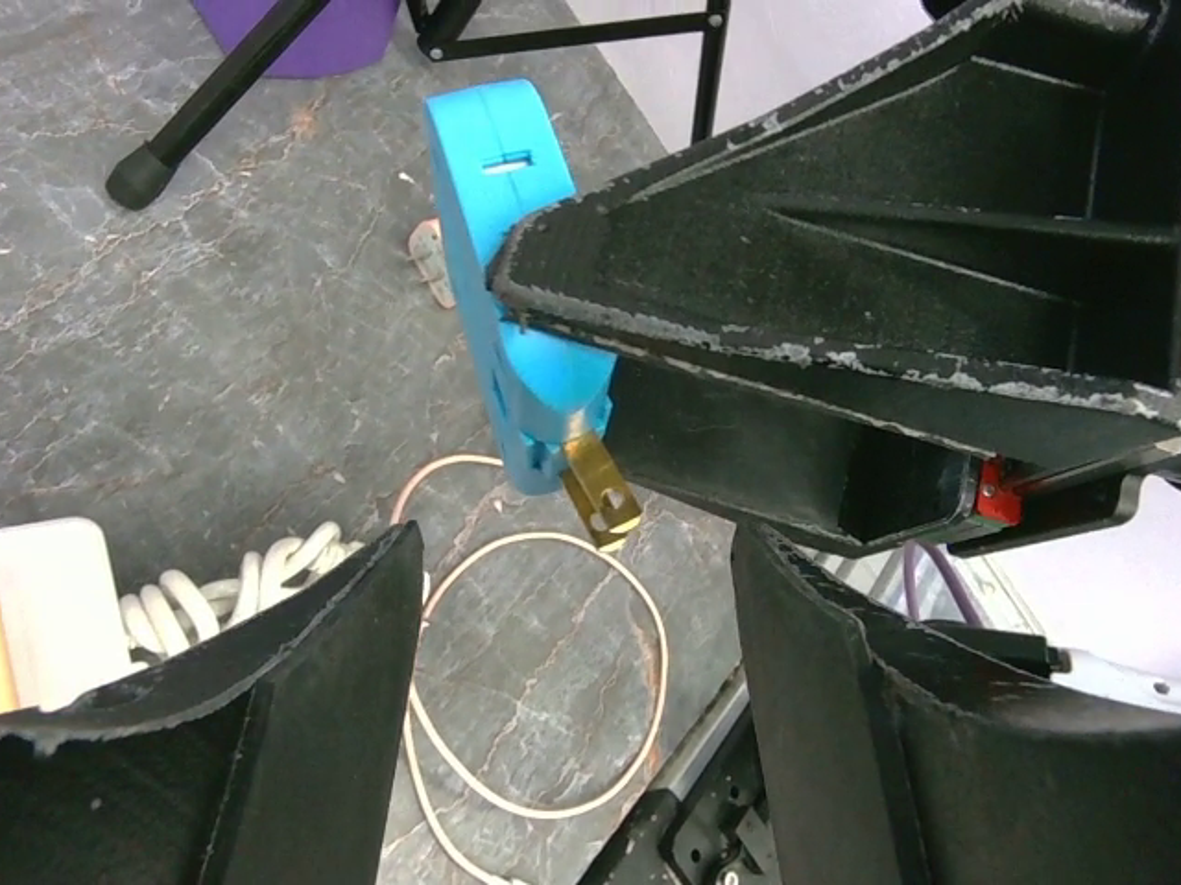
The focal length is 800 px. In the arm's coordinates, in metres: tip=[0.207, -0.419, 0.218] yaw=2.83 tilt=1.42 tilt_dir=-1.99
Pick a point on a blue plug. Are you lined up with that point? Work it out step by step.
Blue plug: at (488, 194)
Going straight down, the gripper lands at: (579, 544)
Error right in the image ≈ -0.044 m
Error up in the image ≈ 0.029 m
Image right, in the arm's axes = (cos(yaw), sin(yaw)) = (cos(2.83), sin(2.83)) = (-0.952, 0.307)
Image up, in the arm's axes = (-sin(yaw), cos(yaw)) = (-0.307, -0.952)
Move = error right × image right + error up × image up = -0.044 × (-0.952, 0.307) + 0.029 × (-0.307, -0.952) = (0.033, -0.041) m
Target = tip + move = (0.207, -0.419) + (0.033, -0.041) = (0.240, -0.460) m
Distance to move = √(0.033² + (-0.041)²) = 0.053 m
Lined up (within 0.02 m)? 0.053 ≥ 0.02, so no
